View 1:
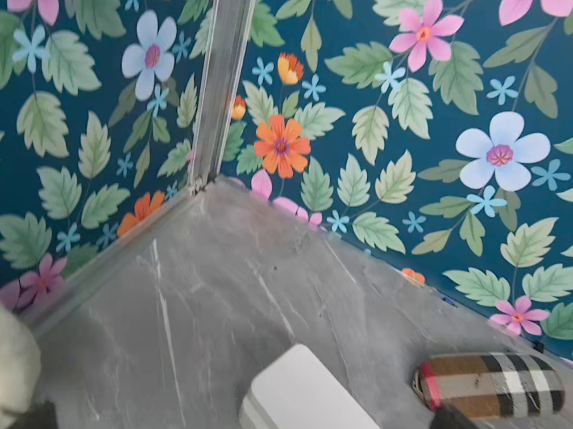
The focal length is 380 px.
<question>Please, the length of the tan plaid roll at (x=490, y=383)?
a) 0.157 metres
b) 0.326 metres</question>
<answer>a) 0.157 metres</answer>
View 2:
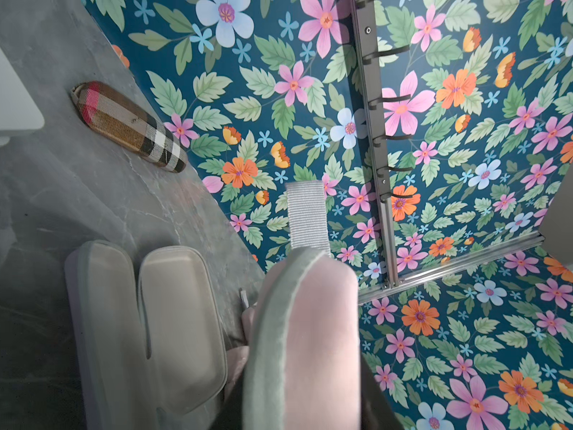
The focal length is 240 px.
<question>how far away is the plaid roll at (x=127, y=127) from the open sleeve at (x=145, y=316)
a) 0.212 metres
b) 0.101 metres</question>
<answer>a) 0.212 metres</answer>
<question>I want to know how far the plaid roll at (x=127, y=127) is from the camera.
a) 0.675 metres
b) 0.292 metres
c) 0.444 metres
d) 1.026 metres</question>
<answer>b) 0.292 metres</answer>
